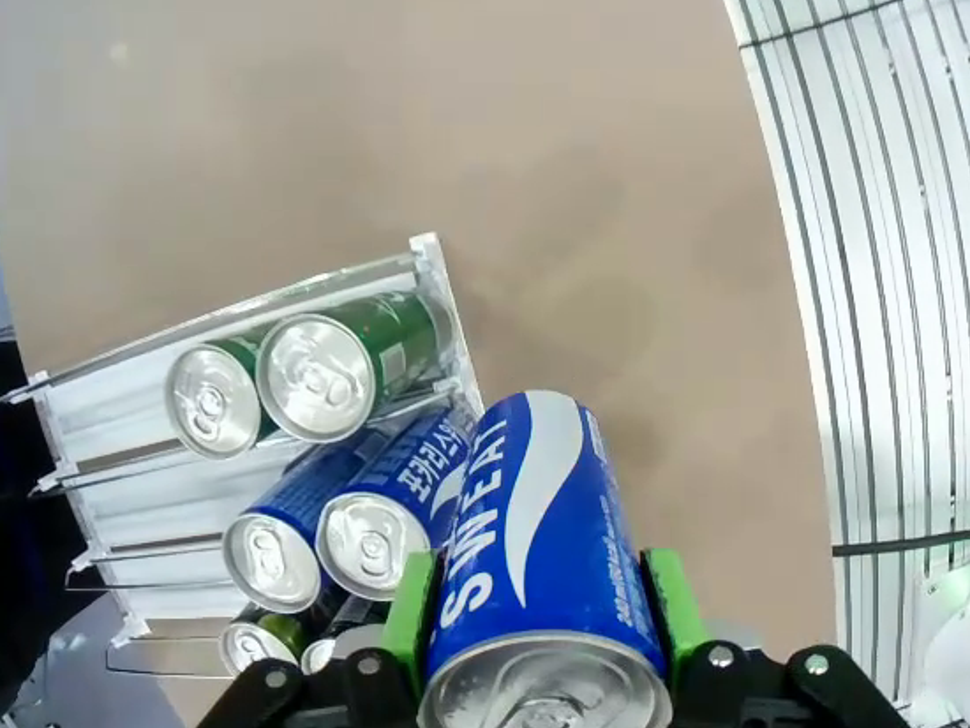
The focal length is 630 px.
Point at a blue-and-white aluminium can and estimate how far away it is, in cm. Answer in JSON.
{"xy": [545, 691], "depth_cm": 10.8}
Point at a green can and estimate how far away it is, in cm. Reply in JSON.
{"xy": [337, 362], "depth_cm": 23.9}
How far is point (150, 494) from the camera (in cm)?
41.8
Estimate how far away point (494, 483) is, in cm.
15.7
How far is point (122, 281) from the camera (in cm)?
38.3
